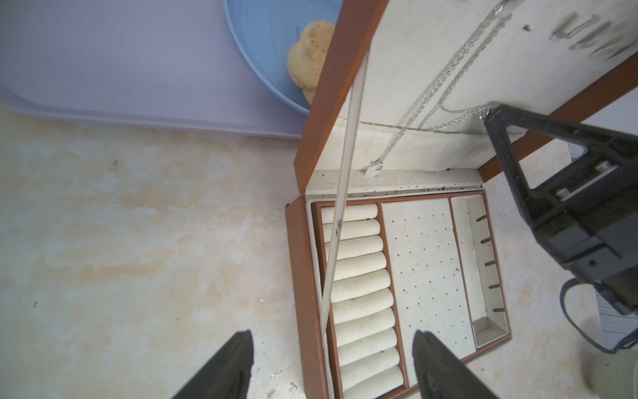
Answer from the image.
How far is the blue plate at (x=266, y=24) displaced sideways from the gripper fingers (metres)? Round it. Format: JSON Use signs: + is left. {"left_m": 0.06}
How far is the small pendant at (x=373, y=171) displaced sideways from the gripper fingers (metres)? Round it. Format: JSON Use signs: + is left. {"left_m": -0.04}
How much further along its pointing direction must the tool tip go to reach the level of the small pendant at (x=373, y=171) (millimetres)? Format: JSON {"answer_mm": 122}
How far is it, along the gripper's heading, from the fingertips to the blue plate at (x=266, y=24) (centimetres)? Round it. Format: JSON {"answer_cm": 23}
